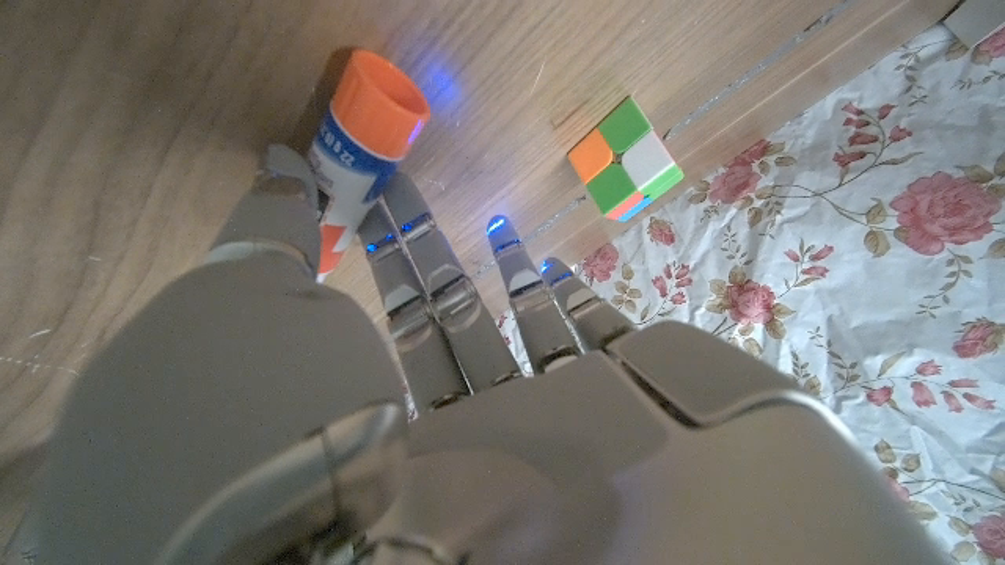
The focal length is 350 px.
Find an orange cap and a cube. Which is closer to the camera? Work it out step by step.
Orange cap: at (379, 101), depth ≈ 10.1 cm
Cube: at (630, 173), depth ≈ 21.7 cm
Compare the depths: 10.1 < 21.7
Answer: orange cap
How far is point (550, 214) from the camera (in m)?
0.329
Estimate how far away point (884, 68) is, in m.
0.438
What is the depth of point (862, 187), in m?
0.422
